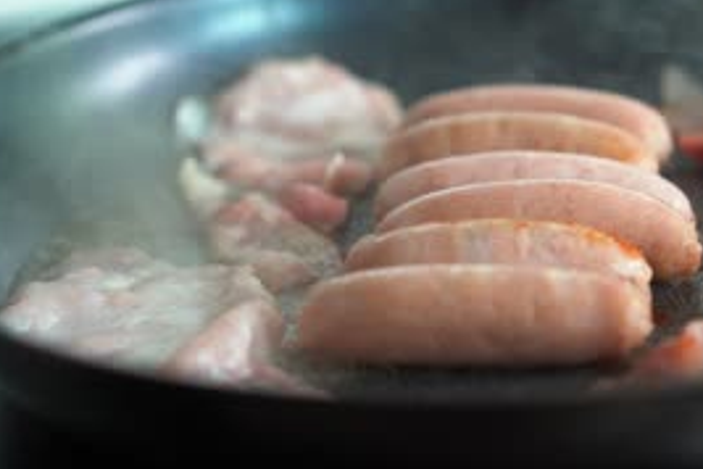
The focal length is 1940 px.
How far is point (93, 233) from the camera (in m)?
0.627
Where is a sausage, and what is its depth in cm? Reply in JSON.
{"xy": [472, 317], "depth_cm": 49.6}
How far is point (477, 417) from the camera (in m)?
0.410
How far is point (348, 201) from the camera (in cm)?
64.0
